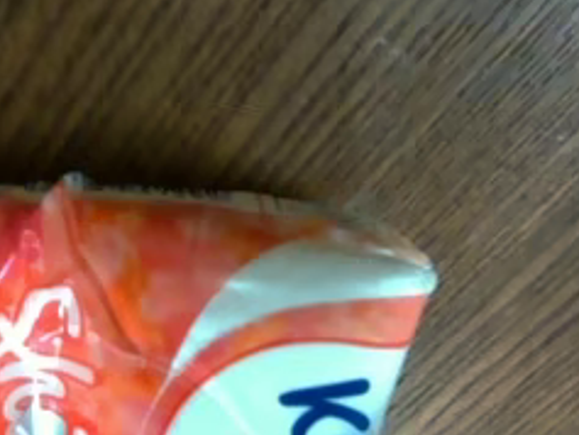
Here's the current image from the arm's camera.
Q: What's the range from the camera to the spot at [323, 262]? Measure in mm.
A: 75 mm, roughly.
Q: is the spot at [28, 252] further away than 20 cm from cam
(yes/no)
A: No
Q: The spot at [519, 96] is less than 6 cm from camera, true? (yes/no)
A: No
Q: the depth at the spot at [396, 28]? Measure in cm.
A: That's 9.8 cm.
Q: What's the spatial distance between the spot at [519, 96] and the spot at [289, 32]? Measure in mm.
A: About 29 mm.
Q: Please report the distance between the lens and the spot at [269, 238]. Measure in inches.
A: Somewhere near 3.0 in.
